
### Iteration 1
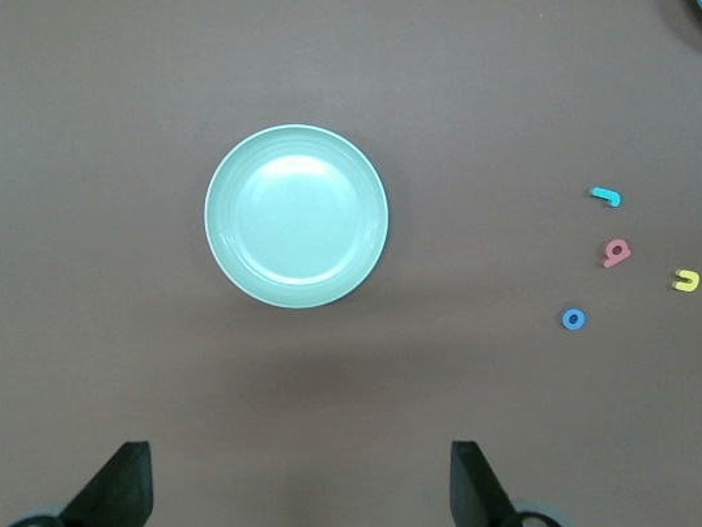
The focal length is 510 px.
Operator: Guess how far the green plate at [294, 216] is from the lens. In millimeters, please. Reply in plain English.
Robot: 564 mm or so.
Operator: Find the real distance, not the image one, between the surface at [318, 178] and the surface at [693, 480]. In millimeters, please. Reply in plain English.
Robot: Somewhere around 583 mm.
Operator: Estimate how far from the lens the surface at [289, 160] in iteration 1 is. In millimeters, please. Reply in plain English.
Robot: The surface at [289, 160] in iteration 1 sits about 554 mm away.

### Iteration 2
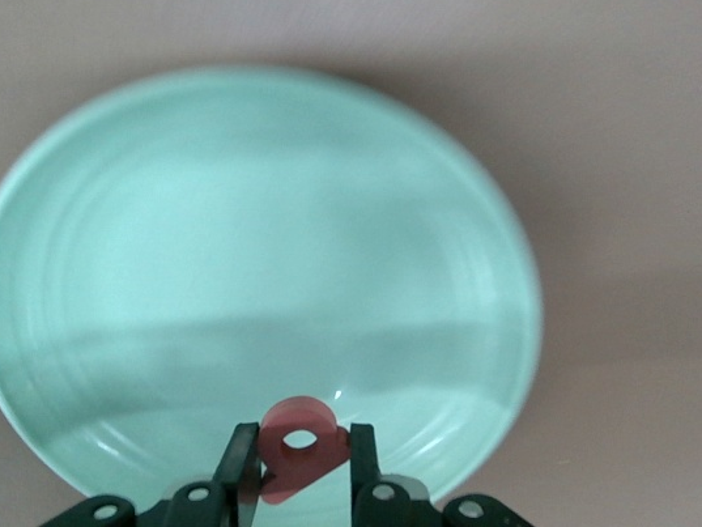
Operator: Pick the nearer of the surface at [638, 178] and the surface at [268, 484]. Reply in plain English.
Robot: The surface at [268, 484] is the nearer one.

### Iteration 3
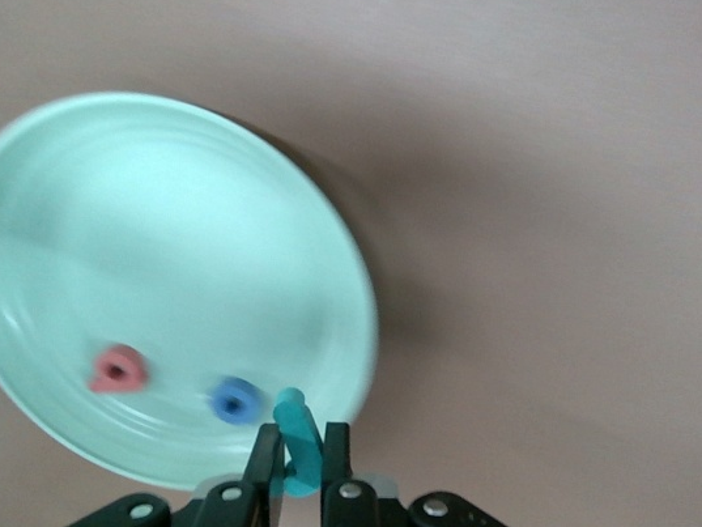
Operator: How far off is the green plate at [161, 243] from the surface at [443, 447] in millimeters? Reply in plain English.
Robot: roughly 176 mm
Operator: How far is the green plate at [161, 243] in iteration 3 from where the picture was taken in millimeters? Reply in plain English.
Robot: 236 mm.
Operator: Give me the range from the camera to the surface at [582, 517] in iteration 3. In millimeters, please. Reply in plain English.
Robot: 274 mm, roughly.

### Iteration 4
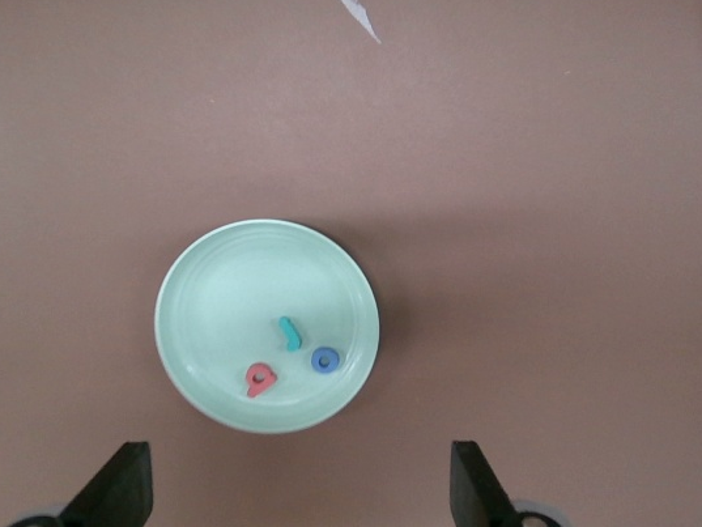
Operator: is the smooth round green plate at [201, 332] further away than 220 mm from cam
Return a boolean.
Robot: True
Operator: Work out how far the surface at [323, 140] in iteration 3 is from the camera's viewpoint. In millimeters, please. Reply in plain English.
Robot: Depth: 214 mm.
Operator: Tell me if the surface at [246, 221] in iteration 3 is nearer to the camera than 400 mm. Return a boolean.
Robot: True
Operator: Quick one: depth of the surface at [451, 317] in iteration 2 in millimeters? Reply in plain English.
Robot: Roughly 198 mm from the viewpoint.
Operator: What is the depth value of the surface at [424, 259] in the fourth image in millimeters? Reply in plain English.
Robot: That's 459 mm.
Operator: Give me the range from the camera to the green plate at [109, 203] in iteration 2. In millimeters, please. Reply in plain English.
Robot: Estimated at 173 mm.
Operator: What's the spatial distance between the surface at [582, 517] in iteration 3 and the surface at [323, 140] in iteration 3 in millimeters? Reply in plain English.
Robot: I get 239 mm.
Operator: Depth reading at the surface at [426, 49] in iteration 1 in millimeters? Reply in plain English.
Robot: It's roughly 542 mm from the lens.
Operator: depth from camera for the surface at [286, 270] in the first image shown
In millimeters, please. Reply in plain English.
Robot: That's 572 mm.
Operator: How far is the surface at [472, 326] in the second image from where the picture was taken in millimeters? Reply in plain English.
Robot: It's 196 mm away.
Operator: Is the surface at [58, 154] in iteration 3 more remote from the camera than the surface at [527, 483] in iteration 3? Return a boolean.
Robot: False
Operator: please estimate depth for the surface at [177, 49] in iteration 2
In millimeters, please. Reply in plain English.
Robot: Approximately 159 mm.
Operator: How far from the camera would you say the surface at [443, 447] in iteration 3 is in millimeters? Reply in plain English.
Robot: 267 mm, roughly.
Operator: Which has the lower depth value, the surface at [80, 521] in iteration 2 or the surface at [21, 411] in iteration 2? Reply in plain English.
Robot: The surface at [80, 521] in iteration 2, it seems.
